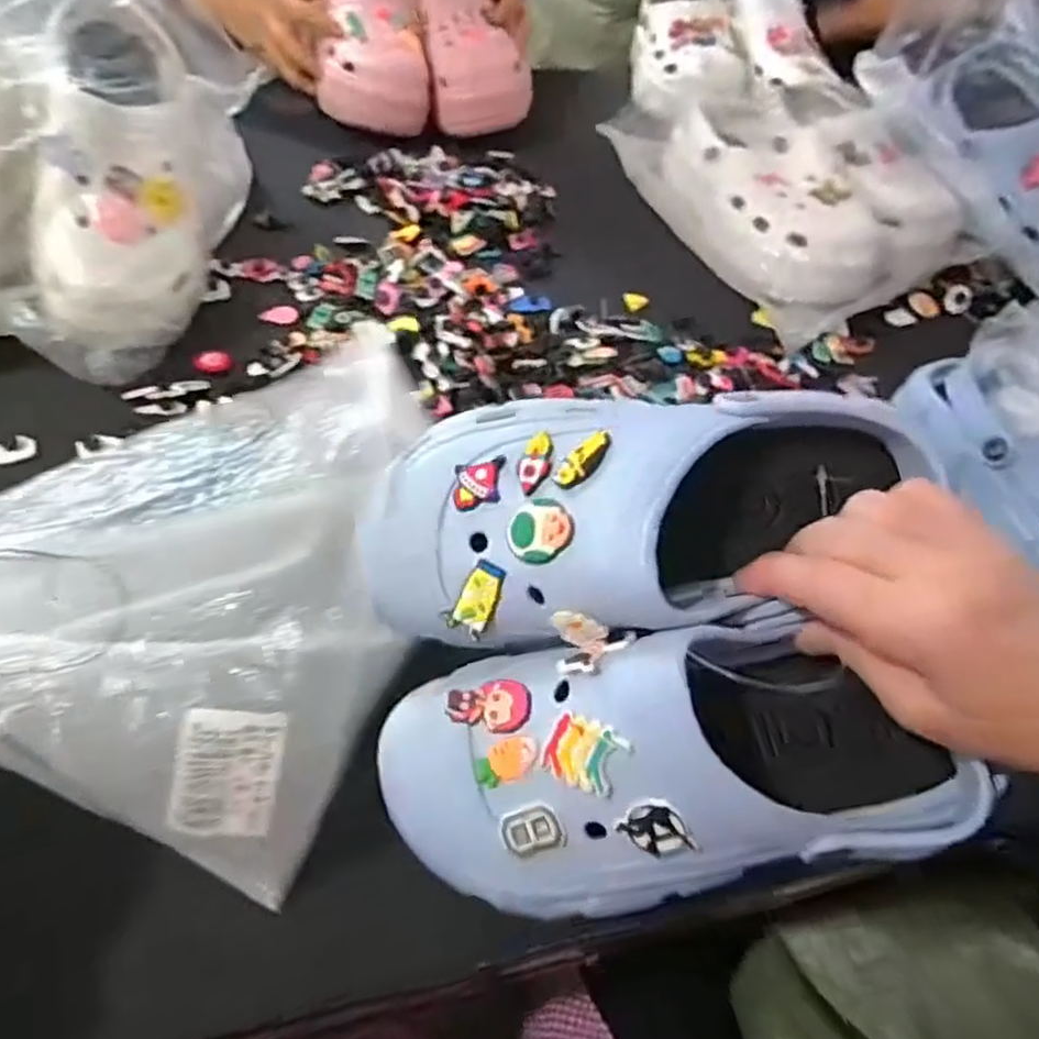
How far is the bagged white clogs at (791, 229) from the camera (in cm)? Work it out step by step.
Edge pixels: (632, 101), (850, 320)
Physical span ≈ 30.4 cm
Apparent span = sqrt((850 - 632)^2 + (320 - 101)^2) = 309 px
Focal length ≈ 760 px
Distance from the camera = focal length * physical span / apparent span = 760 * 30.4 / 309 = 74.8 cm
